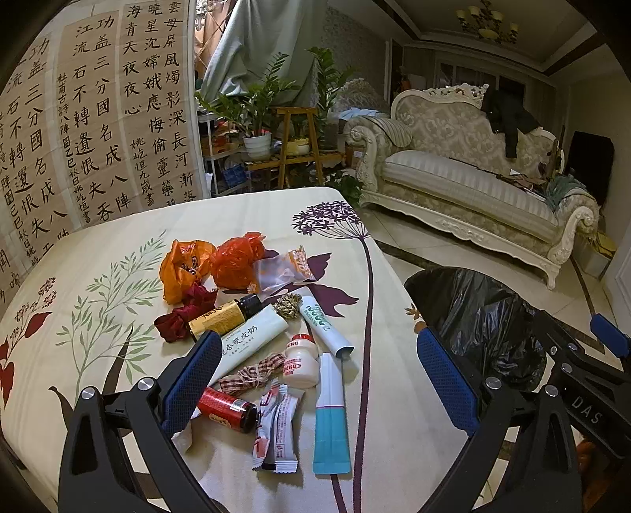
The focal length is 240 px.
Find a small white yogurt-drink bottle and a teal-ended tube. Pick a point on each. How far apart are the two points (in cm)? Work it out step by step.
Small white yogurt-drink bottle: pixel (301, 359), depth ~ 16.3 cm
Teal-ended tube: pixel (331, 414), depth ~ 14.4 cm
Gap in the image plane ~ 4.2 cm
Depth gap = 16.3 - 14.4 = 1.9 cm
Straight-line distance = sqrt(gap in the image plane**2 + depth gap**2) = sqrt(4.2**2 + 1.9**2) = 4.6 cm
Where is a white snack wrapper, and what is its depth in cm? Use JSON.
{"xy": [276, 430], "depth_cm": 13.0}
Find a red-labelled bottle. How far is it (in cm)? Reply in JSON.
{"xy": [227, 409], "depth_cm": 13.1}
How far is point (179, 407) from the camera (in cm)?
6.2
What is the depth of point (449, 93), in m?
1.502
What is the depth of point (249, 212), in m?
0.396
